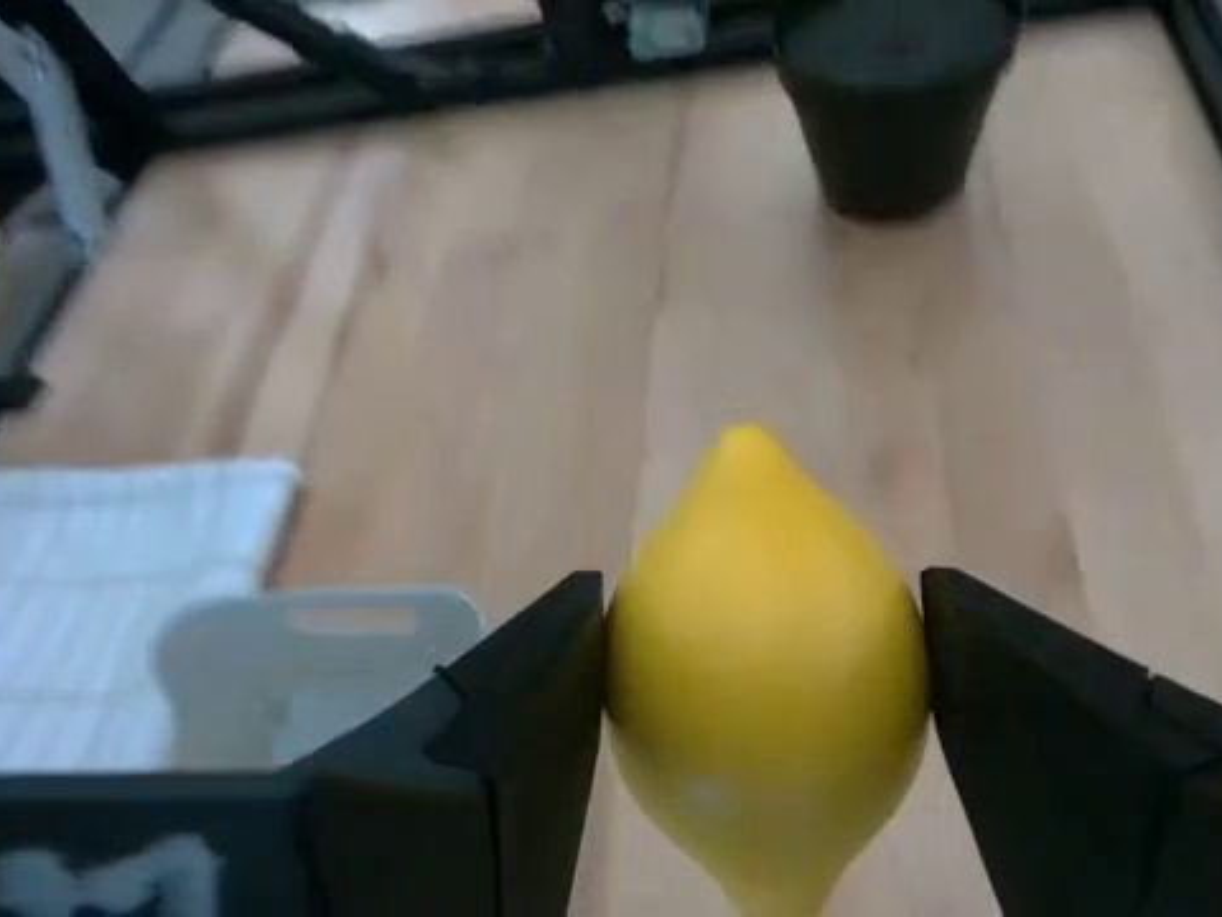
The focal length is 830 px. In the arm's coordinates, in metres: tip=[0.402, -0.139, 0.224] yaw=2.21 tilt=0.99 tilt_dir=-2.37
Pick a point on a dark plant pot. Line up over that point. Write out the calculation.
Dark plant pot: at (892, 64)
Spot straight below the gripper: (764, 604)
Offset right in the image: about 0.062 m
Offset up in the image: about 0.323 m
Image right, in the arm's axes = (cos(yaw), sin(yaw)) = (cos(2.21), sin(2.21)) = (-0.597, 0.803)
Image up, in the arm's axes = (-sin(yaw), cos(yaw)) = (-0.803, -0.597)
Move = offset right * image right + offset up * image up = 0.062 * (-0.597, 0.803) + 0.323 * (-0.803, -0.597) = (-0.296, -0.143) m
Target = tip + move = (0.402, -0.139) + (-0.296, -0.143) = (0.106, -0.282) m
Length of the move = sqrt((-0.296)^2 + (-0.143)^2) = 0.329 m
Already lined up (within 0.02 m)? 0.329 >= 0.02, so no
